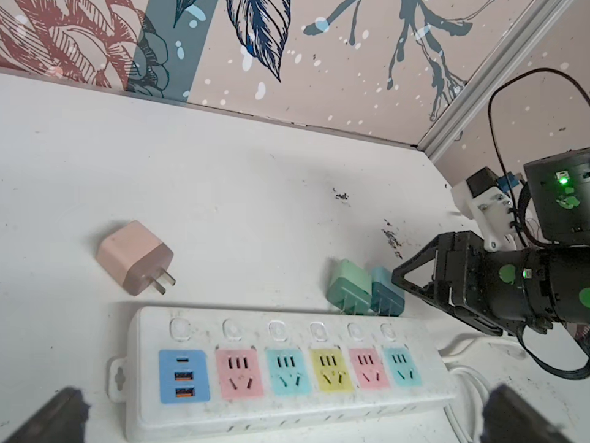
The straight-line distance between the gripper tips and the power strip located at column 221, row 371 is 22.1 centimetres.
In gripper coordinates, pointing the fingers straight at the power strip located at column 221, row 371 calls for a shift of 4.1 centimetres to the left and 16.4 centimetres down.
